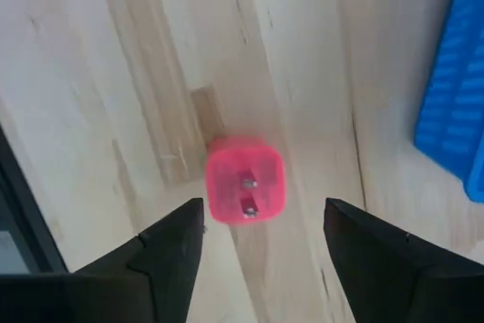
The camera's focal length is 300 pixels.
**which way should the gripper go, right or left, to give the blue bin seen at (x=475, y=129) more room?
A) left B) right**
A

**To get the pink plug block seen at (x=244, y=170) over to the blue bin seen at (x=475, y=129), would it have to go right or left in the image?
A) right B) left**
A

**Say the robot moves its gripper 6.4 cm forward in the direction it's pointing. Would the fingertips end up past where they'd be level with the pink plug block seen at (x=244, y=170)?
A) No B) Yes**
B

